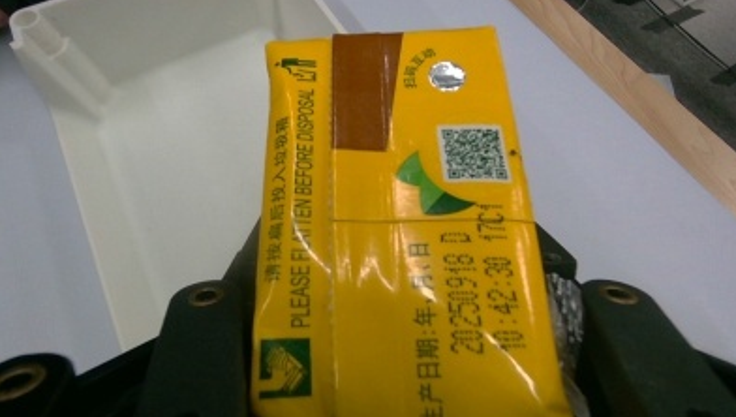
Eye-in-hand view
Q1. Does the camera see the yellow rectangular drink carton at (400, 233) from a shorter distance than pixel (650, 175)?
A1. yes

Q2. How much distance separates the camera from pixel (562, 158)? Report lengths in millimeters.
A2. 315 mm

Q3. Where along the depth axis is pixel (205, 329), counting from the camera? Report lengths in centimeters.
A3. 6.4 cm

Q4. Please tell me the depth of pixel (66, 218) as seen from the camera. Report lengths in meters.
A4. 0.298 m

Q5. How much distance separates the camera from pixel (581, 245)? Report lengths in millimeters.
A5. 285 mm

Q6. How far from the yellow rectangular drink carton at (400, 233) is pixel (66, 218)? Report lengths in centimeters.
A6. 32.4 cm

